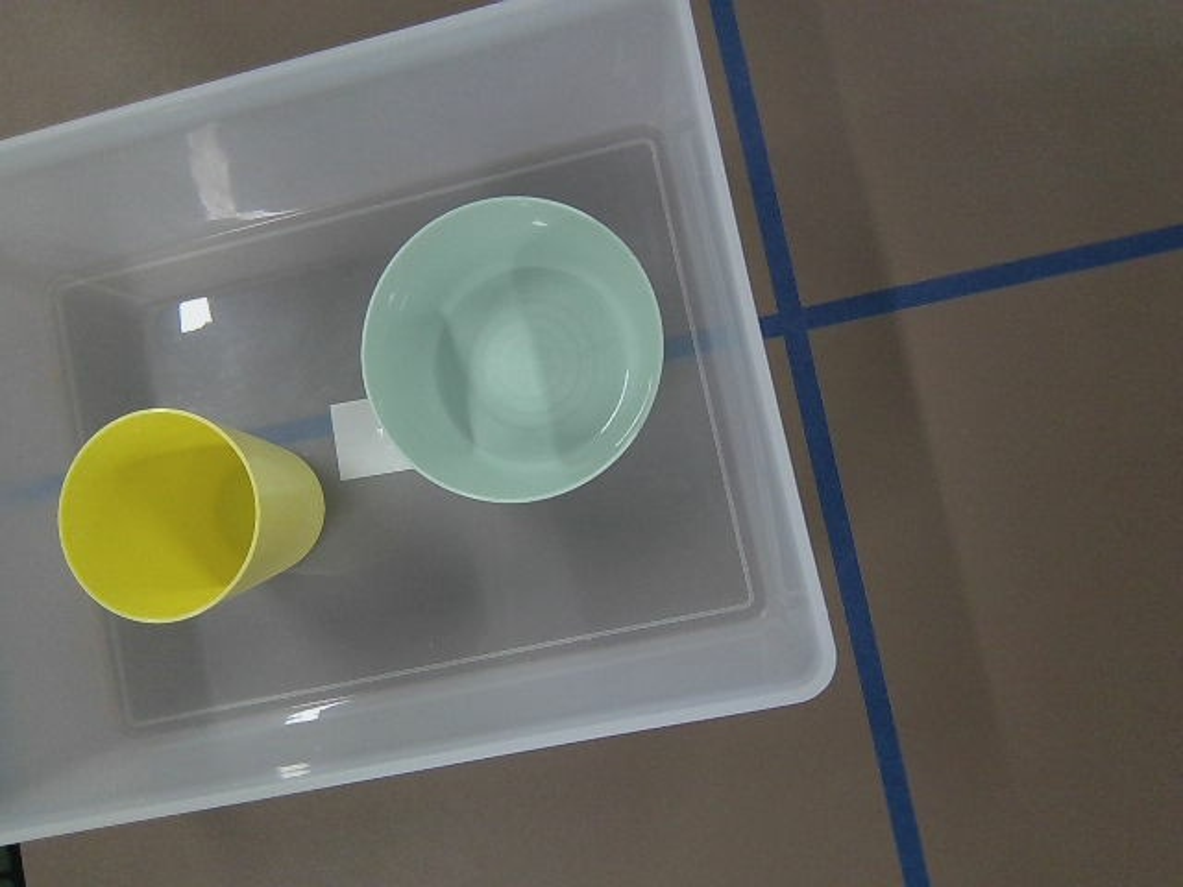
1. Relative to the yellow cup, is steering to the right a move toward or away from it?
away from
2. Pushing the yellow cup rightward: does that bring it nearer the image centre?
yes
